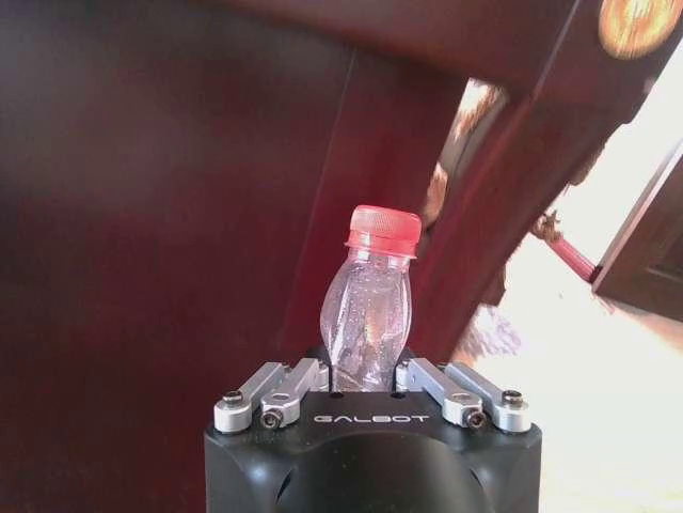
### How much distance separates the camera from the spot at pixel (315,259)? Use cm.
81.1

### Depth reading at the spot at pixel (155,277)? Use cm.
83.7

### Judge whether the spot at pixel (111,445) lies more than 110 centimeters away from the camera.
no

